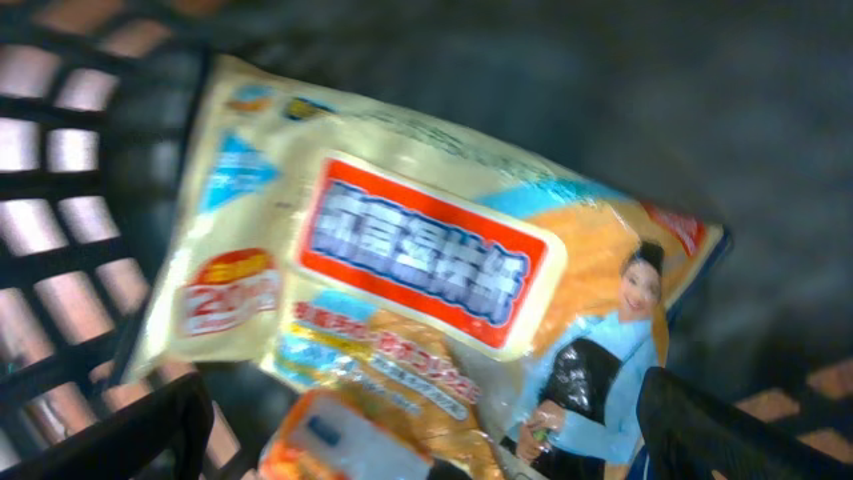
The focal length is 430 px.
**Is the packet at <356, 202> less than 0.05 meters from where the fingers end?
A: Yes B: No**
B

